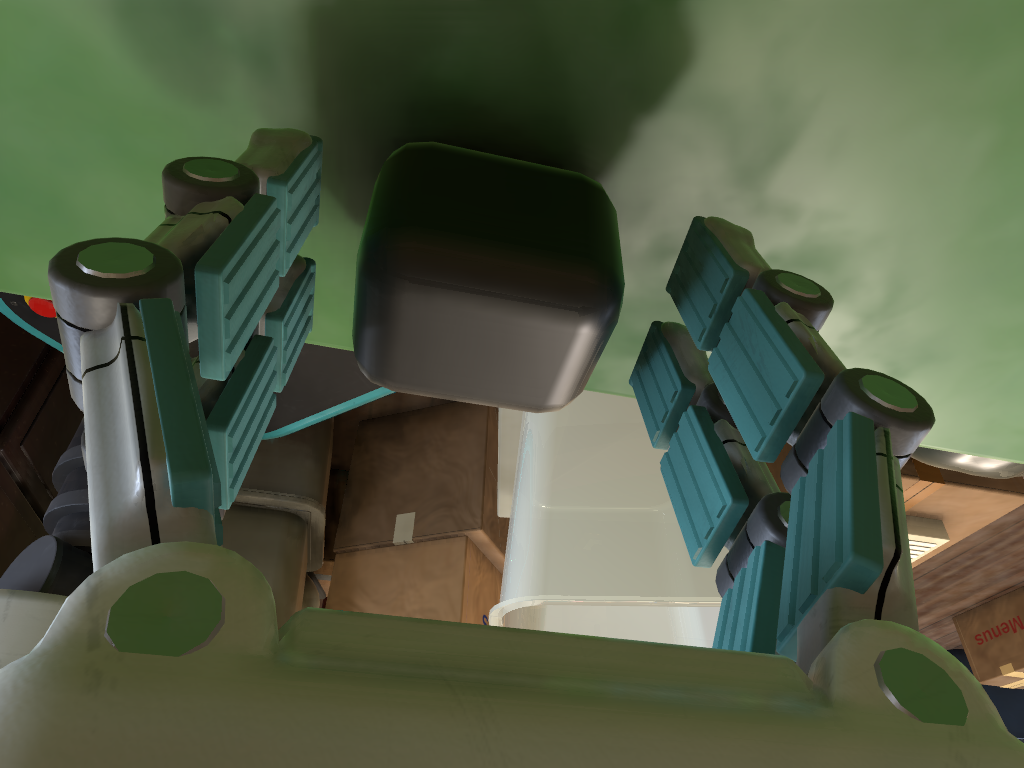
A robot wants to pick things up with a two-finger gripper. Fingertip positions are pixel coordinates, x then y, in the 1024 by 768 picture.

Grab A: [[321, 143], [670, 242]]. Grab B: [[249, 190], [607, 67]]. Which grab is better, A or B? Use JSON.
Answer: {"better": "A", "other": "slips"}

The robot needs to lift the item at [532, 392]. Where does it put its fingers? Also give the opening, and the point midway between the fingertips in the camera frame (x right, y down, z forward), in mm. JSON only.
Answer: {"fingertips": [[321, 278], [667, 238]], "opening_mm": 88, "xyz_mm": [-6, -31, 169]}

